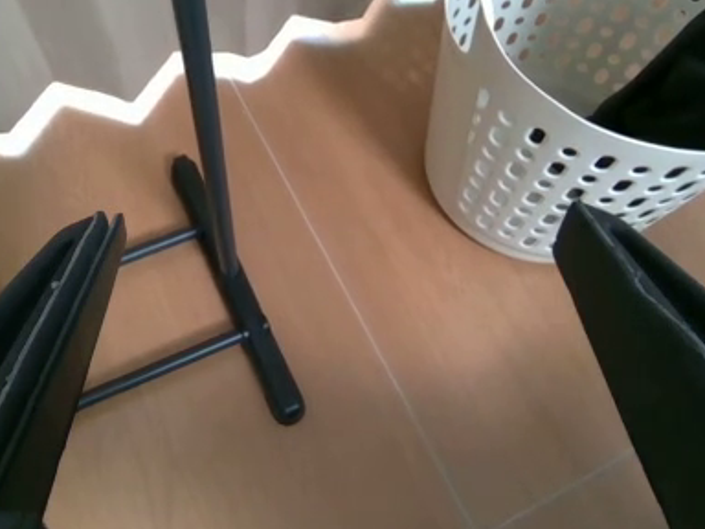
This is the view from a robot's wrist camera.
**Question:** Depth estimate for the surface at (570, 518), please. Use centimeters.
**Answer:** approx. 72.5 centimeters

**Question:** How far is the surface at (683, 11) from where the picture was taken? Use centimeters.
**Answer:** approx. 81.9 centimeters

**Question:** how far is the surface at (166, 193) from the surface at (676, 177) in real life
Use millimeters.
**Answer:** approx. 628 millimeters

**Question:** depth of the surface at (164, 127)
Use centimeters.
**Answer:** approx. 89.6 centimeters

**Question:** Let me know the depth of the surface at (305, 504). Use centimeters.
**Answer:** approx. 69.1 centimeters

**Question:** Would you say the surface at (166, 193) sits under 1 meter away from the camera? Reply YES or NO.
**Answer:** YES

